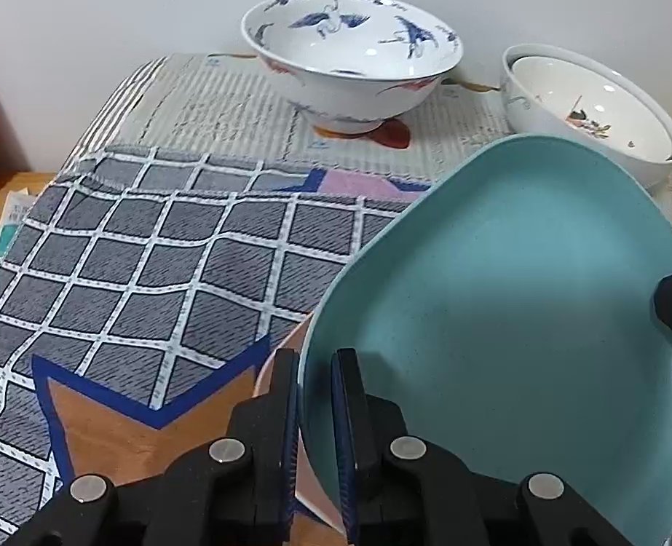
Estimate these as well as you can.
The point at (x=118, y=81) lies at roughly 18.0 inches from the camera.
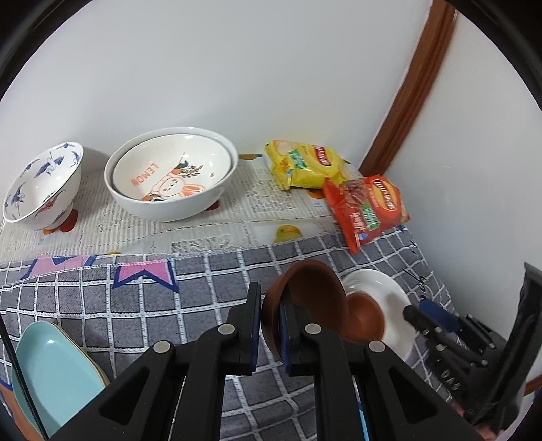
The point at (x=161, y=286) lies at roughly 8.2 inches from the camera.
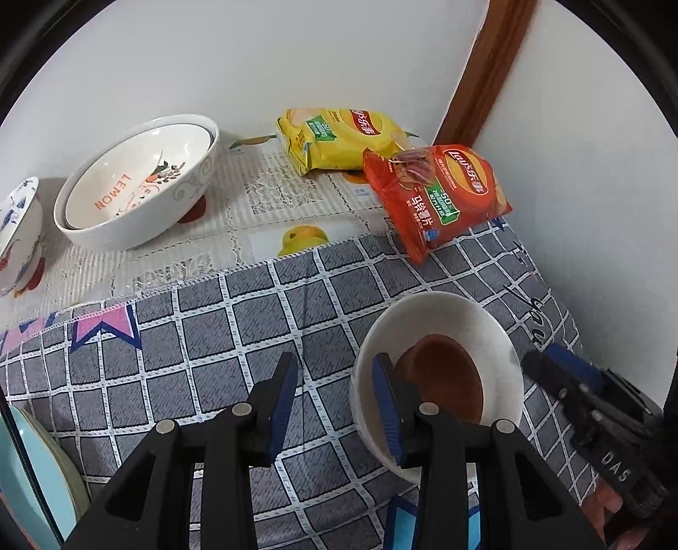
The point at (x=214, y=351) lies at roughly 6.7 inches from the camera.
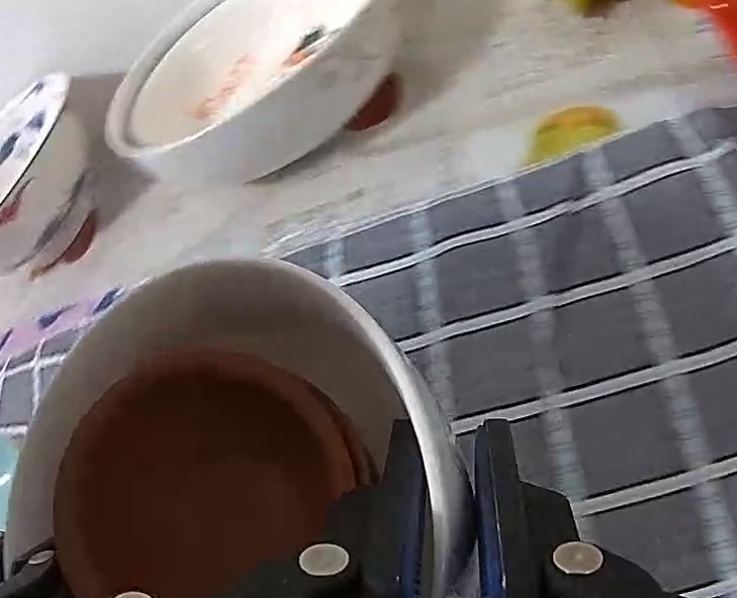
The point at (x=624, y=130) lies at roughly 9.6 inches from the camera.
